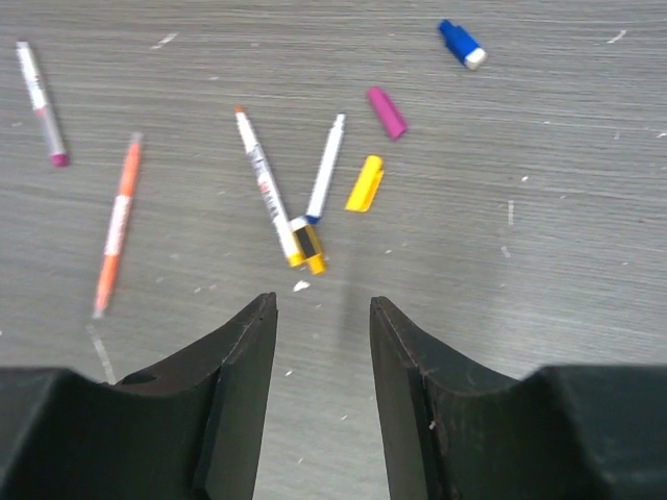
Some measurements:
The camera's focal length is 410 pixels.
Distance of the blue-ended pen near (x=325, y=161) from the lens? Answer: Roughly 29.8 cm from the viewpoint.
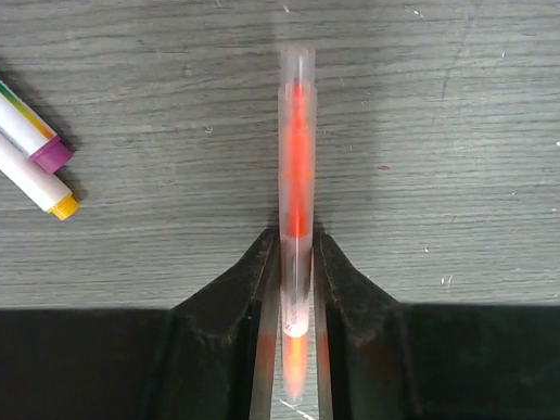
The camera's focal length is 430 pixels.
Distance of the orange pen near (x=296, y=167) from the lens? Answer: Roughly 11.9 cm from the viewpoint.
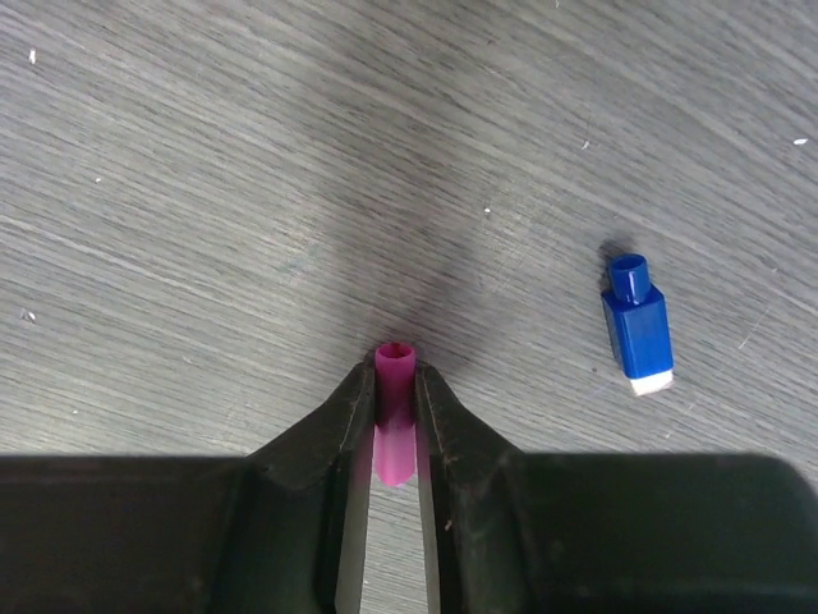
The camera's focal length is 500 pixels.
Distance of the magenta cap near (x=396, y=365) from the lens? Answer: Roughly 13.5 cm from the viewpoint.
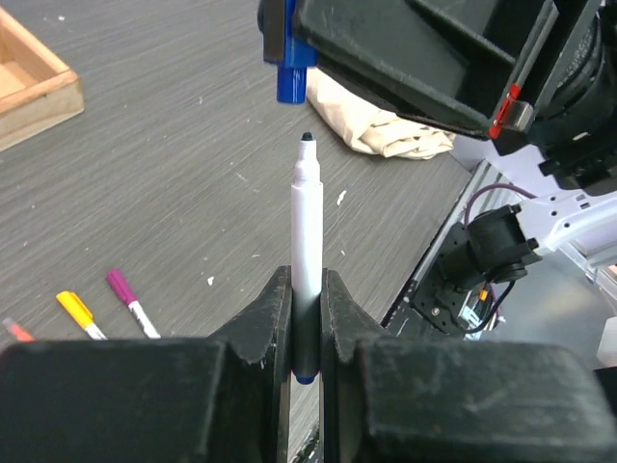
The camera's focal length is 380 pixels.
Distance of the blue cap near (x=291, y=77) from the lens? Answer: Roughly 10.7 cm from the viewpoint.
